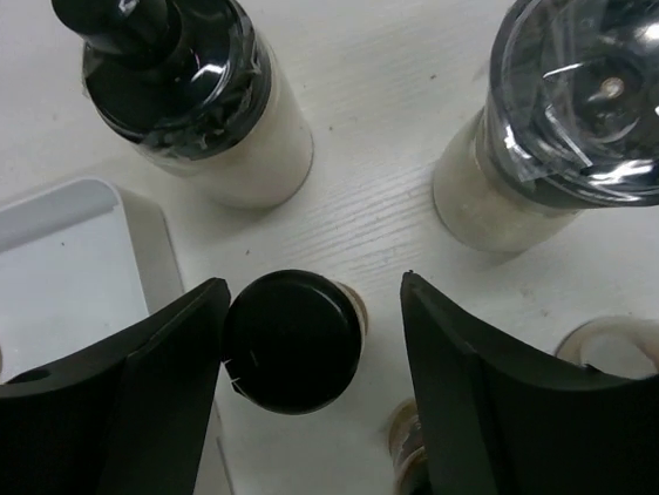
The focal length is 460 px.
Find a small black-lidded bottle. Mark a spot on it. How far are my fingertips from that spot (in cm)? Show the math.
Where the fingertips would meet: pixel (313, 286), depth ≈ 14.9 cm
Small black-lidded bottle: pixel (292, 340), depth ≈ 12.9 cm
Forward = object depth - fingertip depth = 12.9 - 14.9 = -2.0 cm
Right of the fingertips ≈ -0.5 cm
Down from the fingertips ≈ 1.3 cm
Total distance = √(forward² + right² + down²) = √((-2.0)² + (-0.5)² + 1.3²) = 2.4 cm
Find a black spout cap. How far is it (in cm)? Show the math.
Location: (187, 88)
Opposite edges: (53, 4), (263, 109)
Size in the image = √((263 - 53)² + (109 - 4)²) = 235 px
Physical size ≈ 6.5 cm
Depth = focal length · physical size / size in the image = 460 · 6.5 / 235 = 12.7 cm
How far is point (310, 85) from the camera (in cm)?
25.3
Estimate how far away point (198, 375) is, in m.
0.114
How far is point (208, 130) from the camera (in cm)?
14.5
